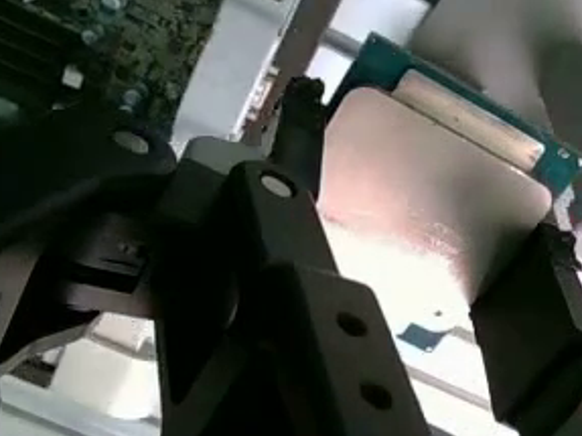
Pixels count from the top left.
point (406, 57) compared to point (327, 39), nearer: Point (406, 57)
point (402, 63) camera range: 13.5 cm
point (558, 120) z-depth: 33.7 cm
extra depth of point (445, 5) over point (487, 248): 21.6 cm
